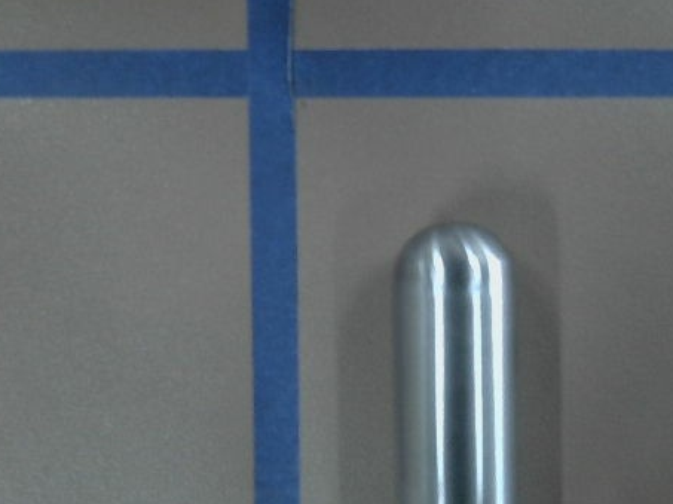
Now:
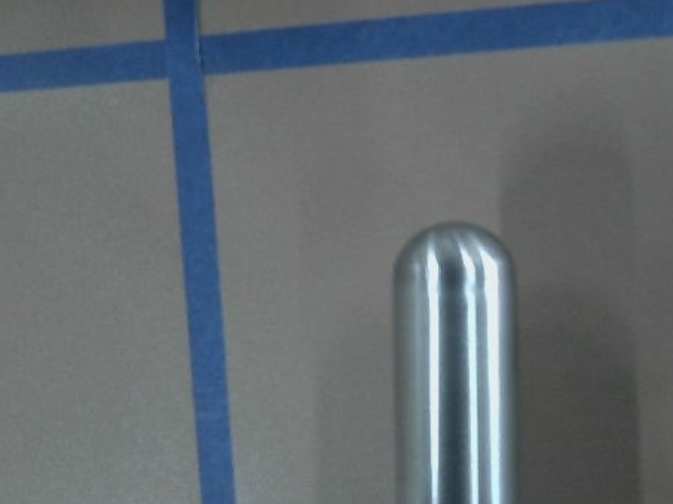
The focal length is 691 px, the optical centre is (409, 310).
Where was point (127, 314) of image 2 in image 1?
[175, 378]
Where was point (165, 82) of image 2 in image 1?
[244, 101]
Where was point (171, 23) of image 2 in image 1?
[256, 31]
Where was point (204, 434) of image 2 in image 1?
out of view
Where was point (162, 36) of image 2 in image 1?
[244, 46]
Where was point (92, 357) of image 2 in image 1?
[125, 430]
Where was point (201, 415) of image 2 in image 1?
[264, 503]
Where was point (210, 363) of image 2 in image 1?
[280, 440]
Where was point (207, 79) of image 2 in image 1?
[298, 102]
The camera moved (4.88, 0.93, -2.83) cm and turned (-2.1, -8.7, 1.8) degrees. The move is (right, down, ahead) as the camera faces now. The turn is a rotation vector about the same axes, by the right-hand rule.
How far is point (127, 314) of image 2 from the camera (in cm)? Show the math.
Match in image 1: (175, 378)
Lens distortion: small
Without the rotation = (175, 378) rotated by (2.1, 8.7, -1.8) degrees = (289, 356)
Disparity in x = 289 - 127 = 162 px
Pixels from centre = 289 - 409 = -120 px
Depth = (focal length * move right - pixels from centre * move ahead) / disparity = (691 * 4.88 - (-120) * (-2.83)) / 162 = (3372.08 - 339.6) / 162 = 3032.48 / 162 = 18.7 cm
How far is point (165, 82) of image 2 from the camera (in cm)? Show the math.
Match in image 1: (244, 101)
Lens distortion: small
Without the rotation = (244, 101) rotated by (2.1, 8.7, -1.8) degrees = (344, 82)
Disparity in x = 344 - 165 = 179 px
Pixels from centre = 344 - 409 = -65 px
Depth = (focal length * move right - pixels from centre * move ahead) / disparity = (691 * 4.88 - (-65) * (-2.83)) / 179 = (3372.08 - 183.95) / 179 = 3188.13 / 179 = 17.8 cm
